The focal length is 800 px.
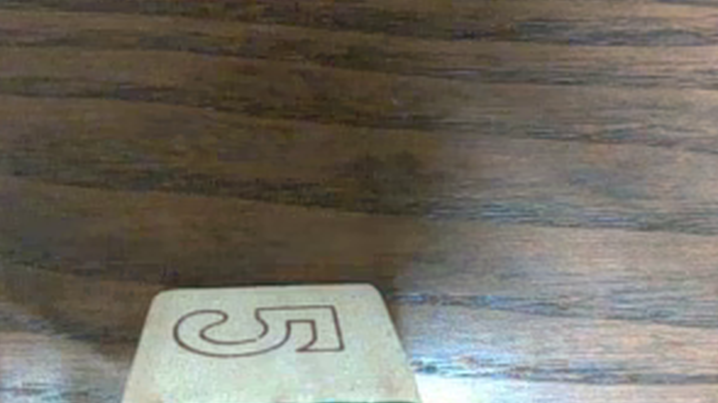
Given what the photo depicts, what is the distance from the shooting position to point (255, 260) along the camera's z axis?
103 millimetres

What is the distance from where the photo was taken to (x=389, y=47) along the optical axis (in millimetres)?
98

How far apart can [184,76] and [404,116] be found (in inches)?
1.09

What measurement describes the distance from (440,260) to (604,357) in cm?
2.8

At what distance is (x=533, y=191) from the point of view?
0.10 meters

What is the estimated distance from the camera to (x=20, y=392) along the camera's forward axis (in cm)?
10.4

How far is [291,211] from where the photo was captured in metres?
0.10

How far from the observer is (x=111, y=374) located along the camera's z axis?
105 mm

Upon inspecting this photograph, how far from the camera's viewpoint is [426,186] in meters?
0.10

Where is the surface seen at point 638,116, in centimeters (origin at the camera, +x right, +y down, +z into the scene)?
(3.5, -1.1, 10.4)

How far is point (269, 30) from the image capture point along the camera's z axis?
0.10 metres

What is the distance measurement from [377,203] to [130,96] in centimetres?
3.4

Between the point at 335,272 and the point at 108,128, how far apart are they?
0.114ft

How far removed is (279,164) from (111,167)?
2.1cm

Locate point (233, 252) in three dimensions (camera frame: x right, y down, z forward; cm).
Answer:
(-1.7, 0.7, 10.3)

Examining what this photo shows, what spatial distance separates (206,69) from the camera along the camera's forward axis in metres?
0.10

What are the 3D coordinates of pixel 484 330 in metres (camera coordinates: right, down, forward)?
(0.017, 0.017, 0.110)
